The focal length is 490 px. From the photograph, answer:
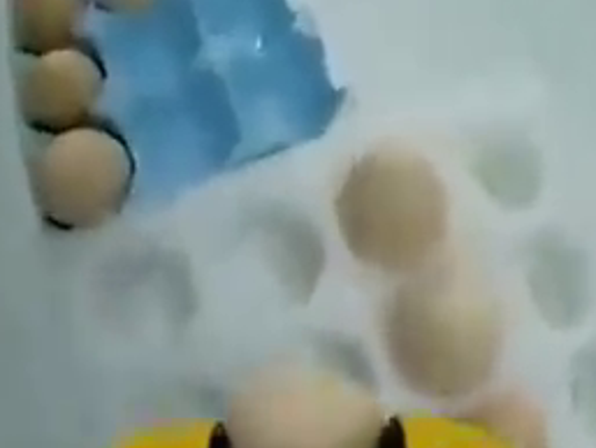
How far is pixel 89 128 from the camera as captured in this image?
0.195 meters

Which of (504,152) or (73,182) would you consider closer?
(73,182)

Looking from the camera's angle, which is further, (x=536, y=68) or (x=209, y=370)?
(x=536, y=68)

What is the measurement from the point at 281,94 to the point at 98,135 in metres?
0.079

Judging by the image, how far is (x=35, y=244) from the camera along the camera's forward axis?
21.0 centimetres

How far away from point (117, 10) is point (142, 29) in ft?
0.053

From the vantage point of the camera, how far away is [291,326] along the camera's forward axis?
0.174 meters

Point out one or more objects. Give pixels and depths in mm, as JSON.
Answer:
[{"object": "white tray", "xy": [534, 282], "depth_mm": 179}]

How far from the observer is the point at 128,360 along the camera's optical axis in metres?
0.174

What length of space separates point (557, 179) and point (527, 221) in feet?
0.092

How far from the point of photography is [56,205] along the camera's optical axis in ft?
0.564

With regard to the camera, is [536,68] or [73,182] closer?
[73,182]

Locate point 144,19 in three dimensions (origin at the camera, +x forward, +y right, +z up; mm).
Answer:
(210, -74, 96)

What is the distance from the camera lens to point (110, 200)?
180mm

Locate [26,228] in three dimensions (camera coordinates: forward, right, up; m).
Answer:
(0.212, -0.132, -0.004)

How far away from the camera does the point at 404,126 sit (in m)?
0.196

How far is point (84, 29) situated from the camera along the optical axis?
20.1 cm

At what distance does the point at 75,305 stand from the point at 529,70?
0.820 ft
